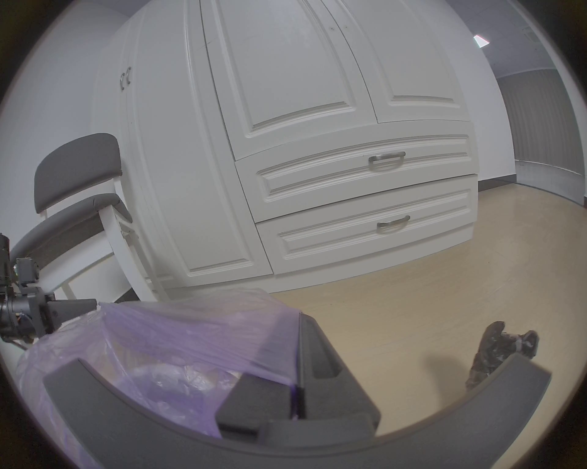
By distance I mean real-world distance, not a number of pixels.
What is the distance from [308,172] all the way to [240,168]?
0.603 feet

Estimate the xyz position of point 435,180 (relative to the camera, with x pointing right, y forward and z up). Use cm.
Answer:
(42.9, 36.1, 16.2)

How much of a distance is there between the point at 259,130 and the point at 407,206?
467 millimetres

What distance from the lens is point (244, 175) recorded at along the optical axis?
40.4 centimetres

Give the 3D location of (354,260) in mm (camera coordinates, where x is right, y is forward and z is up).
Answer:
(196, 481, -82)

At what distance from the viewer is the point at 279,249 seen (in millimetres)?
477

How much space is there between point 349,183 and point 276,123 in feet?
0.81

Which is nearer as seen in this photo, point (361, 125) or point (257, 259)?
point (361, 125)

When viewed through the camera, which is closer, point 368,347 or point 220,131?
point 368,347

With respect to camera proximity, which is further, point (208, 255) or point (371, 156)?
point (208, 255)

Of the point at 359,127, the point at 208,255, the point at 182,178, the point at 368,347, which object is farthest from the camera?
the point at 208,255

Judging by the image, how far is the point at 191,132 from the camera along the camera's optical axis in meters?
0.37

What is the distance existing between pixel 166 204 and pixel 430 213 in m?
0.87

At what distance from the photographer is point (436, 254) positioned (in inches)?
17.52

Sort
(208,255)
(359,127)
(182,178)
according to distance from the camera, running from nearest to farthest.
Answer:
1. (359,127)
2. (182,178)
3. (208,255)

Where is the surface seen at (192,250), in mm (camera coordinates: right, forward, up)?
(-359, 505, -55)

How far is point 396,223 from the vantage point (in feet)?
1.35

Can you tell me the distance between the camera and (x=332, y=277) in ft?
1.67

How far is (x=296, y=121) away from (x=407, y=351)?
1.901ft

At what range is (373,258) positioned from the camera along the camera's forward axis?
0.47m

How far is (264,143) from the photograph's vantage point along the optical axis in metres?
0.37

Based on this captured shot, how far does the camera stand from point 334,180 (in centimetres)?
39.3

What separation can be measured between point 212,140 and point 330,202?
37.5 centimetres
